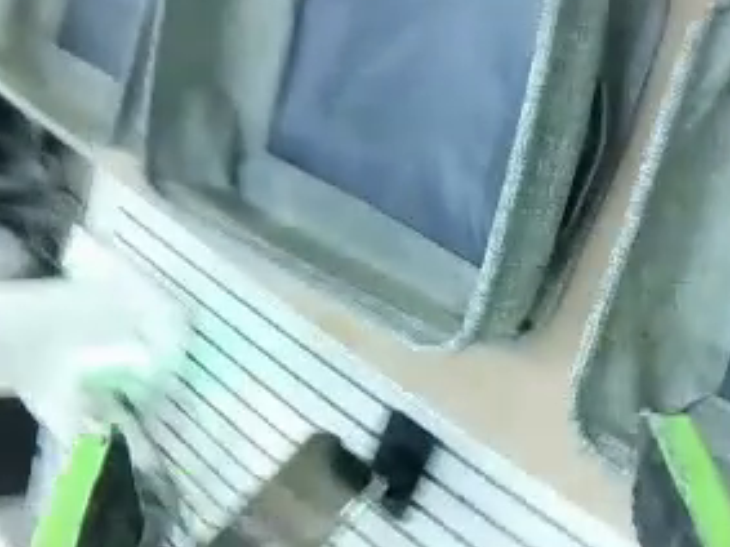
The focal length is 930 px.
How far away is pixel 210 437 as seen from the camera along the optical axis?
3.046 ft

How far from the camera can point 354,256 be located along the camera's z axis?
0.579 metres

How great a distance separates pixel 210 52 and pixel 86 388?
1.511ft

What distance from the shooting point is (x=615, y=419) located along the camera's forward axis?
414 millimetres

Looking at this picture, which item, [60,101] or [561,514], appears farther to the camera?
[60,101]

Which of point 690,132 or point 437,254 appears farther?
point 437,254

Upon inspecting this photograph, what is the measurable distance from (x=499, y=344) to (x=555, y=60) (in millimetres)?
190

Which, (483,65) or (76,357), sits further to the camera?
(76,357)

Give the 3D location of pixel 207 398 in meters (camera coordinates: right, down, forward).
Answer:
(-0.158, 0.127, 0.929)

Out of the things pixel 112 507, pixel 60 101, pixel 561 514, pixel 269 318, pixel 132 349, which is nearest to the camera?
pixel 112 507

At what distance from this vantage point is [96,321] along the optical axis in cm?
95.5

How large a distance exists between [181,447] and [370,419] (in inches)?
10.48

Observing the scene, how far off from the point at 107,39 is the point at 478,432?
1.580 ft

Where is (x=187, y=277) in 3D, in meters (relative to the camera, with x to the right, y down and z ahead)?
(-0.183, 0.005, 0.950)

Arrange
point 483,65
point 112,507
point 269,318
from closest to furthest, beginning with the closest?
point 112,507
point 483,65
point 269,318

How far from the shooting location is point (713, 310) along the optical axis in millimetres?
426

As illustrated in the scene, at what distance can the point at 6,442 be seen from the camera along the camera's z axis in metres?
2.136

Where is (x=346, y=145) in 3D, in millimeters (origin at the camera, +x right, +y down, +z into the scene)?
(-11, -81, 588)

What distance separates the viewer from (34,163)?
238.2 cm

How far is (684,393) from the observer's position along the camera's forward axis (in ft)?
1.421

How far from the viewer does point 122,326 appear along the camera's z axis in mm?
972

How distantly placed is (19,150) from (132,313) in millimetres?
1568

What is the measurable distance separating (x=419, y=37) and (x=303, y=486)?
13.94 inches
